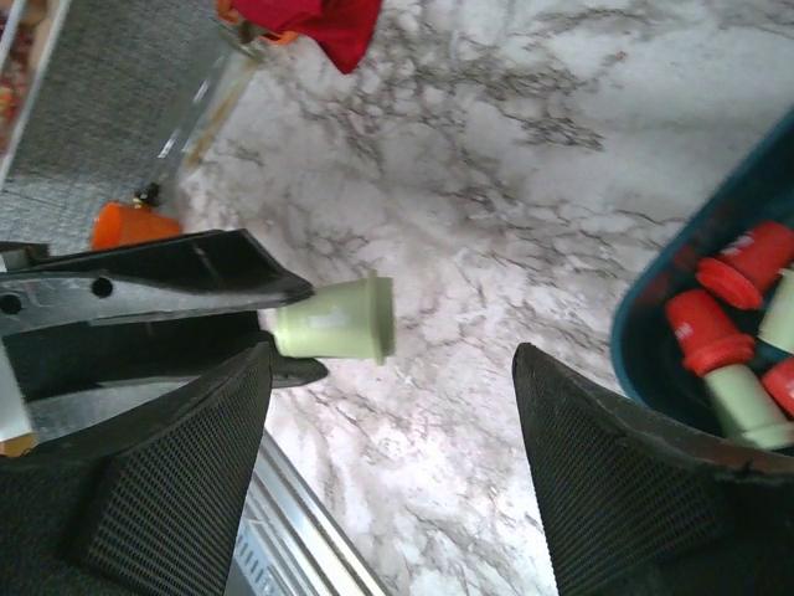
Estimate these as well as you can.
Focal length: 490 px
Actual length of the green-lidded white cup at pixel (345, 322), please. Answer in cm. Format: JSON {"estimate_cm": 4.3}
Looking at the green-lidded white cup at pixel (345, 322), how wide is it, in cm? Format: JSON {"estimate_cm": 2.5}
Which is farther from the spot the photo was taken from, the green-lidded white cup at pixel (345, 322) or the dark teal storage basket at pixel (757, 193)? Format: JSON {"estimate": "dark teal storage basket"}
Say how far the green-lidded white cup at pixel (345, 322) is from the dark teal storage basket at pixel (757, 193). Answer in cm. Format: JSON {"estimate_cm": 24.0}
